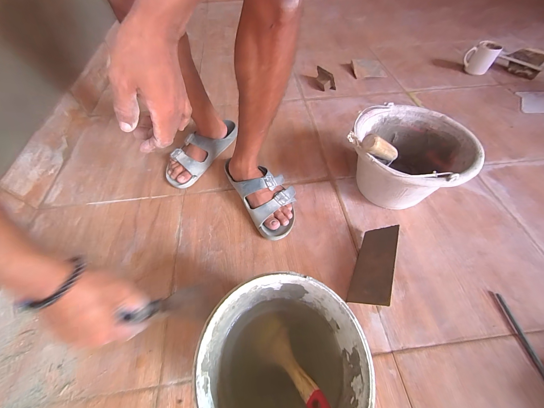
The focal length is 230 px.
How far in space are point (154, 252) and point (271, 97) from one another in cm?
40.3

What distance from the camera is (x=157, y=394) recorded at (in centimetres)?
36.6

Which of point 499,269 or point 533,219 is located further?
point 533,219

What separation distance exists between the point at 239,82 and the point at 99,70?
801 millimetres

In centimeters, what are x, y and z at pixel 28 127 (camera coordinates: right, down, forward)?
(-59.1, -18.6, 55.4)

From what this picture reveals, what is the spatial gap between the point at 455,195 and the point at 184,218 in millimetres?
679

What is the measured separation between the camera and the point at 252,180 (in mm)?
533

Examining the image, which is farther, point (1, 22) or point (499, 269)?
point (1, 22)

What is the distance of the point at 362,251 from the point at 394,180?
0.162 m

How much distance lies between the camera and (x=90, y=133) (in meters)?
0.729

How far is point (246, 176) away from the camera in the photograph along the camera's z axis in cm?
53.6

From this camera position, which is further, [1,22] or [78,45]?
[78,45]

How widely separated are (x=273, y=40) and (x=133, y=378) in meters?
0.576

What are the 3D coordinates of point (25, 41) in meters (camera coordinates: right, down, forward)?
(-0.609, -0.403, 0.565)

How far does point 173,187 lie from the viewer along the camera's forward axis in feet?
1.991

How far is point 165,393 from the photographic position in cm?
36.6

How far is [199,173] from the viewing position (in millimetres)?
619

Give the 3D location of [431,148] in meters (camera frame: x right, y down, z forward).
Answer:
(0.396, -0.139, 0.569)

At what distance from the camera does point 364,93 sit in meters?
0.855

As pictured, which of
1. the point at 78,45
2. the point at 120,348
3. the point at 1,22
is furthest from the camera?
the point at 78,45

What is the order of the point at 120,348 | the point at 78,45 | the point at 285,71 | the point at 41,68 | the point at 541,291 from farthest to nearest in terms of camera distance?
the point at 78,45
the point at 41,68
the point at 541,291
the point at 120,348
the point at 285,71

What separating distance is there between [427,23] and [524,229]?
1.422 meters

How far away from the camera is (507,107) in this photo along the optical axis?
0.771m
